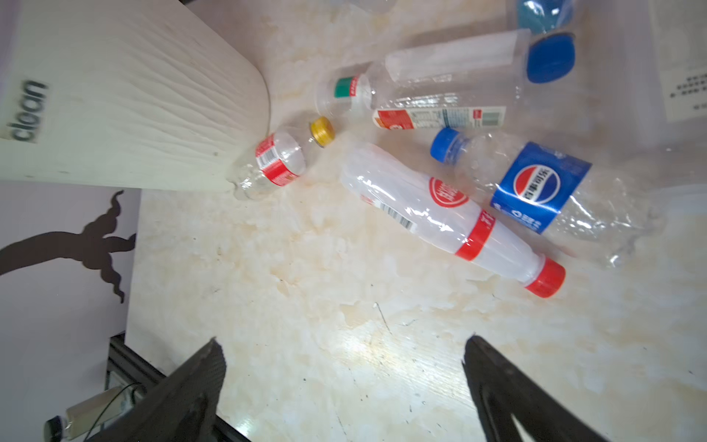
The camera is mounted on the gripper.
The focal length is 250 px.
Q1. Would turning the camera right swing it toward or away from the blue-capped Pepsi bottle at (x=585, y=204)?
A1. toward

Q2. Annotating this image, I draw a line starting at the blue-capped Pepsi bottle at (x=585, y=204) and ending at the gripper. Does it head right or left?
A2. left

